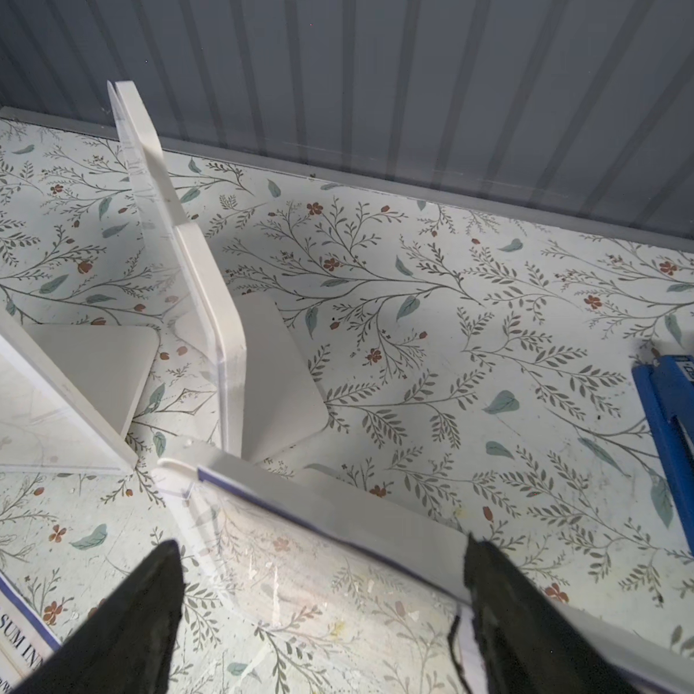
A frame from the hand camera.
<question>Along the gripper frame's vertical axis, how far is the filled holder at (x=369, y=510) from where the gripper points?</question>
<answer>158 millimeters down</answer>
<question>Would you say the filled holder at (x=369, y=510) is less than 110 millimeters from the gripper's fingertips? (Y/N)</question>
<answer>N</answer>
